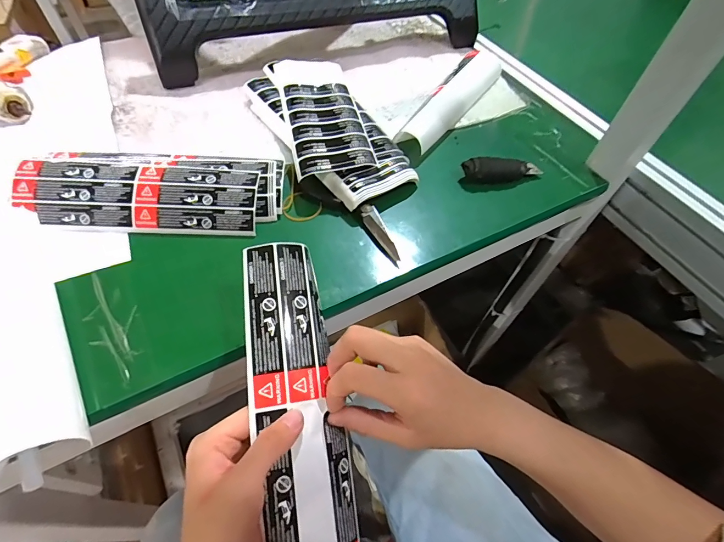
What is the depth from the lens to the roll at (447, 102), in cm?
52.4
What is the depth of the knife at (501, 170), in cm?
44.5
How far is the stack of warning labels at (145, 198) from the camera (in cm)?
39.8
